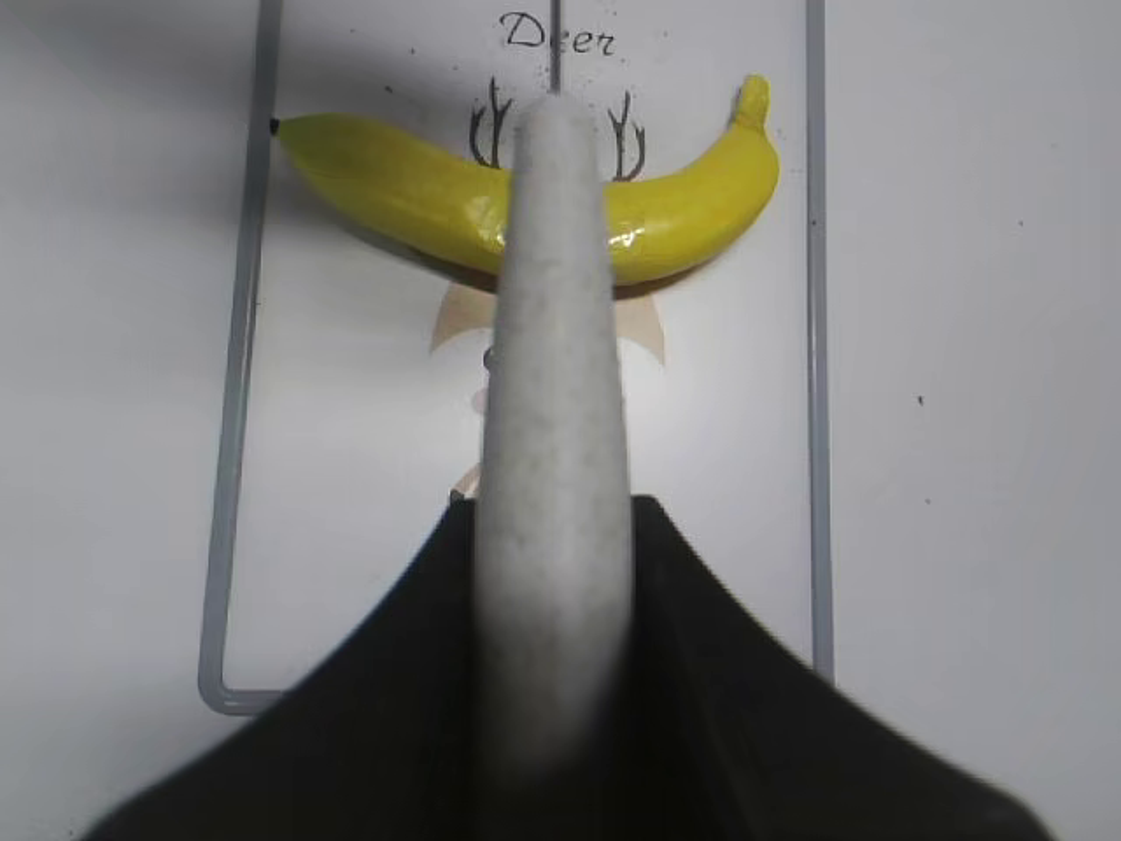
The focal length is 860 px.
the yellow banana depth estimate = 29.6 cm.
